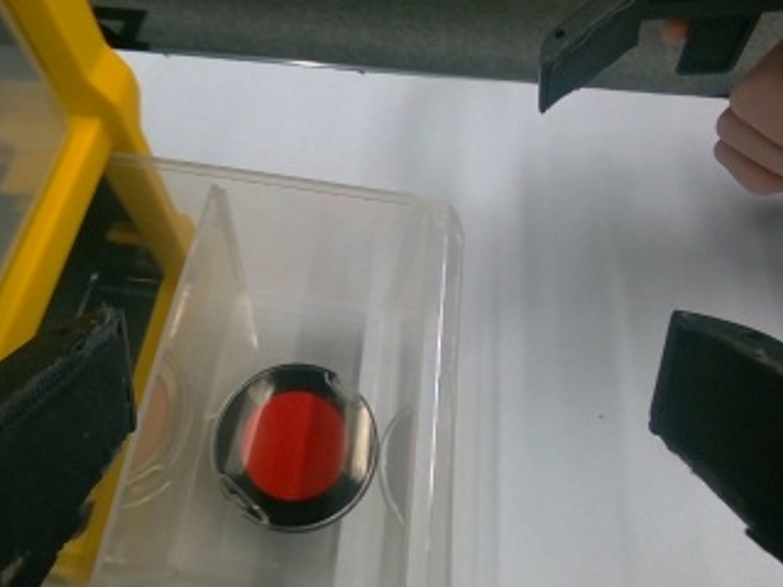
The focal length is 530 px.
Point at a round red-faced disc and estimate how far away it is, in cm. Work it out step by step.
Pixel: (292, 439)
Edge pixels: (293, 392), (293, 500)
Size in pixels = 500 - 392 = 108 px
Physical size ≈ 4.0 cm
Depth = focal length · physical size / size in pixels = 530 · 4.0 / 108 = 19.6 cm
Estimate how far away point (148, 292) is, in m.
0.232
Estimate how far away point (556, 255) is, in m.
0.273
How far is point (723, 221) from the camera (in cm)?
28.4
